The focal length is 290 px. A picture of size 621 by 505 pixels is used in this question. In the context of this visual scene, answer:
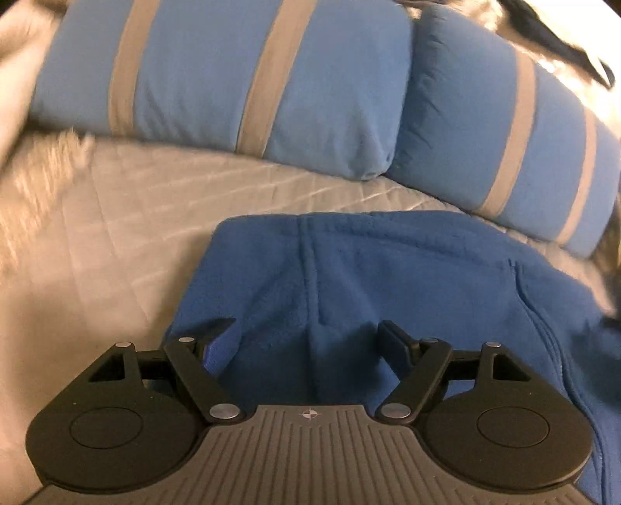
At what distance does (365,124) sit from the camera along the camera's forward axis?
0.350 m

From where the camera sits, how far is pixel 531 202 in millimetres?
390

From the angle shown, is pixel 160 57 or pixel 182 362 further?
pixel 160 57

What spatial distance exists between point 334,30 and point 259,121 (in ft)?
0.573

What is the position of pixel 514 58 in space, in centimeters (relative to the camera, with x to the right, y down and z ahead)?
(37.0, -36.8, 32.0)

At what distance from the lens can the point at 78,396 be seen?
0.173 feet

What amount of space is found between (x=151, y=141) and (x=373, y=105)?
1.027 feet

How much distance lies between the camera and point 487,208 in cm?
40.5

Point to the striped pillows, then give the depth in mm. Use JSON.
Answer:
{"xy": [233, 78], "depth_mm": 305}

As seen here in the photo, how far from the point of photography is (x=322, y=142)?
0.355 meters

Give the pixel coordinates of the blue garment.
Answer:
(388, 280)

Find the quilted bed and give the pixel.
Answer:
(117,218)

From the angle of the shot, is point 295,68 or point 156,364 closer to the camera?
point 156,364

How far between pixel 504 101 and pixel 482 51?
0.098 m

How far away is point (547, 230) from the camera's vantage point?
1.347 ft

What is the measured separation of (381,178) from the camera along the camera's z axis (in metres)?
0.403

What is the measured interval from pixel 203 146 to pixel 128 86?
14.8 cm

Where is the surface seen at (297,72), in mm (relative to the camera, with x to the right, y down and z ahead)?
(-15, -246, 315)

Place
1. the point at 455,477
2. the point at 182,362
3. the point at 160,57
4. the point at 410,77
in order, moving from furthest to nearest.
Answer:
the point at 410,77 → the point at 160,57 → the point at 182,362 → the point at 455,477

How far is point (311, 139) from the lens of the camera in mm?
352
